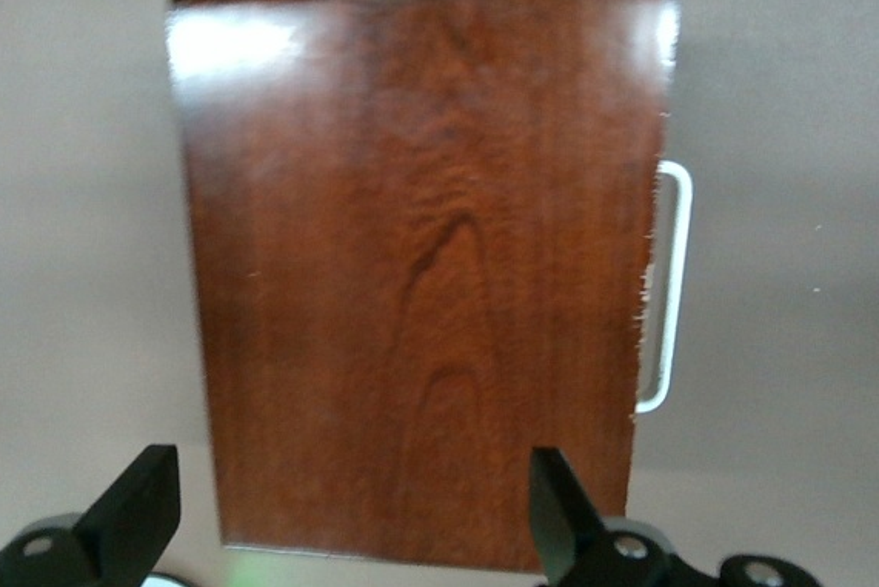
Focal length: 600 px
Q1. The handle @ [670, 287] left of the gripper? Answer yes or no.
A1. no

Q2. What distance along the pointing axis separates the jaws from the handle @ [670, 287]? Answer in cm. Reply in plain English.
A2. In the gripper's forward direction, the gap from the tips to the handle @ [670, 287] measures 36.7 cm.

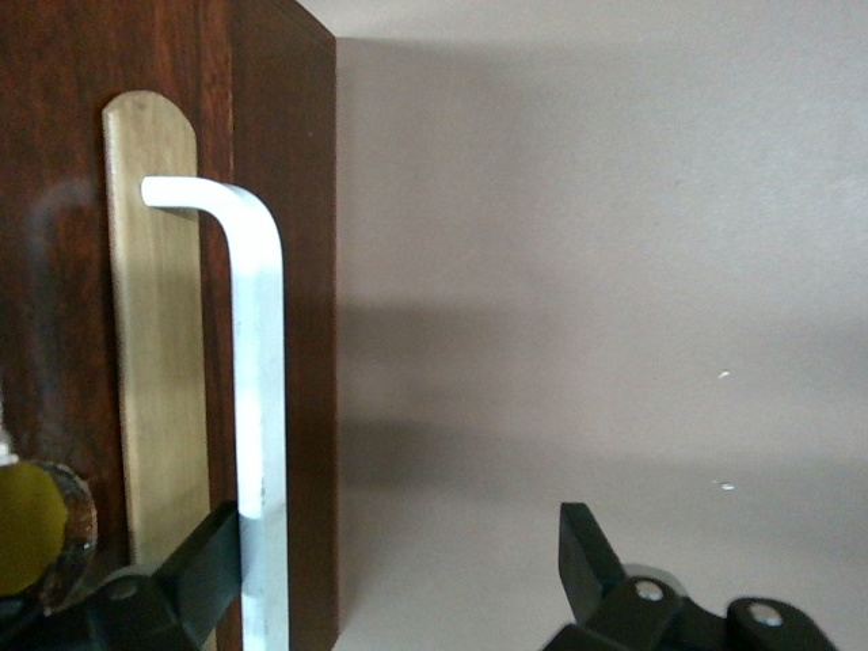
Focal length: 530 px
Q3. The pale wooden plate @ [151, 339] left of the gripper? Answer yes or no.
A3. yes

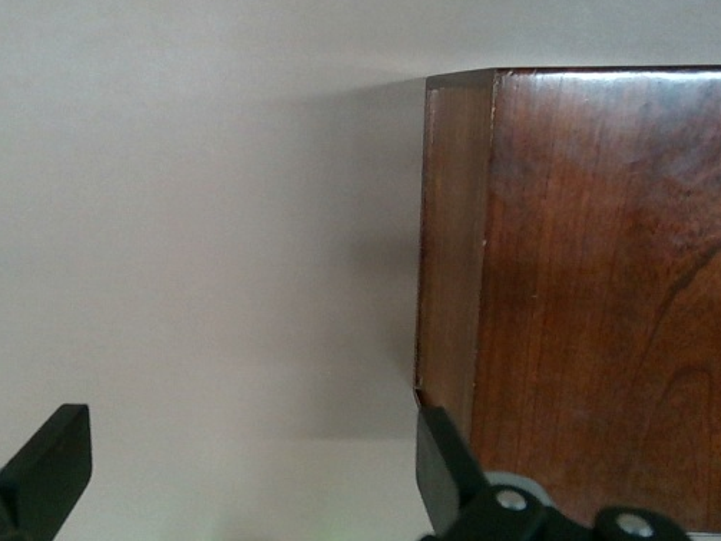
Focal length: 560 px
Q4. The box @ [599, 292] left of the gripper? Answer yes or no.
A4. no

